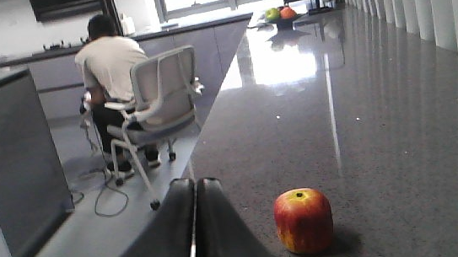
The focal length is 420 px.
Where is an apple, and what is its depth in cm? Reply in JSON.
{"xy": [302, 210], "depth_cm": 46.7}
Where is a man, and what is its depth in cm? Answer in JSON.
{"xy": [105, 61], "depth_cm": 245.1}
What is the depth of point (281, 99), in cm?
107.0
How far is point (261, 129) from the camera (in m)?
0.901
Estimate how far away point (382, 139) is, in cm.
72.8
